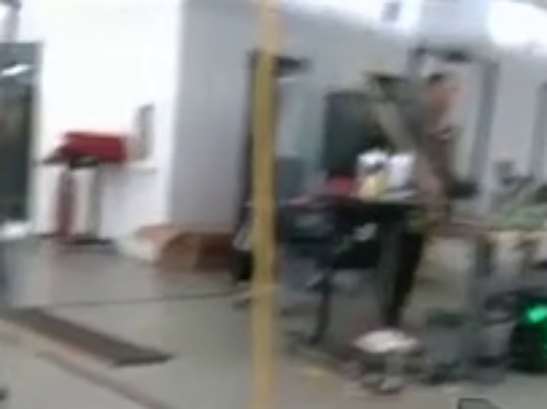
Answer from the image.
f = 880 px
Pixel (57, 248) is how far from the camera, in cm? Looks like 676.3 cm.
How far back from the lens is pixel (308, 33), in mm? Around 5996 mm.
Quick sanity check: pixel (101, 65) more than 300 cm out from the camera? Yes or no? yes
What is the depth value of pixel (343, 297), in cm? I'd say 527.2 cm.
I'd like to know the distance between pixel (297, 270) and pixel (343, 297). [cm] Approximately 36.2 cm.
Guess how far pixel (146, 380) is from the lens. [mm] 4072 mm.
